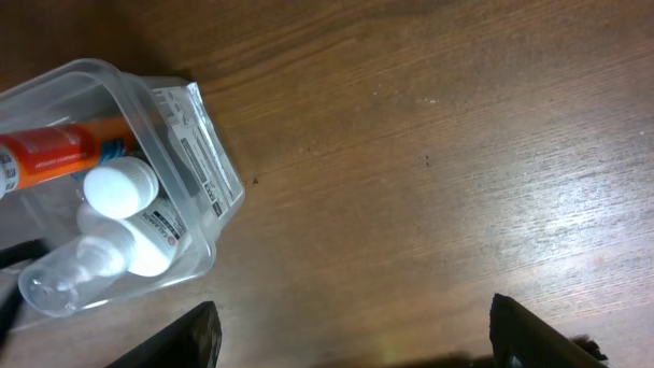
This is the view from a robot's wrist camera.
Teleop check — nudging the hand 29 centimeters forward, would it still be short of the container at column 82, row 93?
no
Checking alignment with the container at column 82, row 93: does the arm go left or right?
left
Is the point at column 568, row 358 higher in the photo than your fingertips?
no
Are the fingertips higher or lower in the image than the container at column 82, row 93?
lower
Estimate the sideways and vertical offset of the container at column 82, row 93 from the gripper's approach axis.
15.6 centimeters left; 3.9 centimeters up
